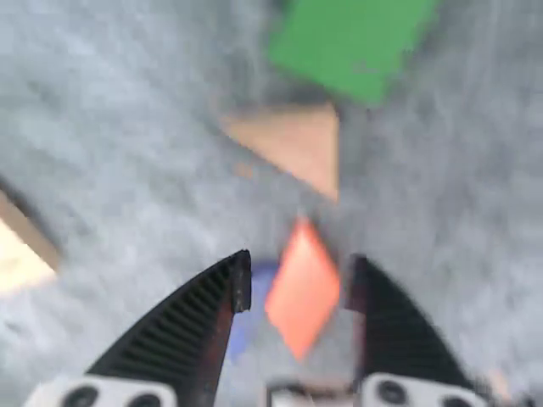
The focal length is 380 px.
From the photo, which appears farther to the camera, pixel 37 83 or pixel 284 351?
pixel 284 351

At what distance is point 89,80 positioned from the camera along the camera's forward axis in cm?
12.1

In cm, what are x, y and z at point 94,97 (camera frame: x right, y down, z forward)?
(-5.5, -3.3, 12.4)

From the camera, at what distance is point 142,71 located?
0.12m

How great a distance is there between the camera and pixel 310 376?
0.21 m

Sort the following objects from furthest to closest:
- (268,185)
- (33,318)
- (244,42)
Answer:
1. (33,318)
2. (268,185)
3. (244,42)

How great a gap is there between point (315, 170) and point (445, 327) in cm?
11.3

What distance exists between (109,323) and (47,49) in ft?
0.42

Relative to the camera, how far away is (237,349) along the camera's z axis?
0.19 meters

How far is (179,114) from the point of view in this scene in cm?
12.7

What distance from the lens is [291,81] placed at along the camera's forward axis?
120 mm

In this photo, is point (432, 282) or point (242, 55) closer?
point (242, 55)

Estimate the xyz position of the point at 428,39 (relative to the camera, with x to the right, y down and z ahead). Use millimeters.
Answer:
(47, -47, 113)

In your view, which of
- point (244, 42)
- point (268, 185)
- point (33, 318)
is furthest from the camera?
point (33, 318)

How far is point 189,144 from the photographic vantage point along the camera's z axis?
0.436 ft

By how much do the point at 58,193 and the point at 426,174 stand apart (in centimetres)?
13.6

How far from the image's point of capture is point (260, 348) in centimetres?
19.7

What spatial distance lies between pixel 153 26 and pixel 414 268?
13.4 centimetres

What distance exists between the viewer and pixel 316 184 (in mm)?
135

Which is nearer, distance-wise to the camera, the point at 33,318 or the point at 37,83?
the point at 37,83

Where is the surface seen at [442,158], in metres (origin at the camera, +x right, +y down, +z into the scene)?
(0.061, -0.014, 0.134)

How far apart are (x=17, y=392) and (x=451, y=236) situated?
0.834 feet

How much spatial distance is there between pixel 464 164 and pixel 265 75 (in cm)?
7.6
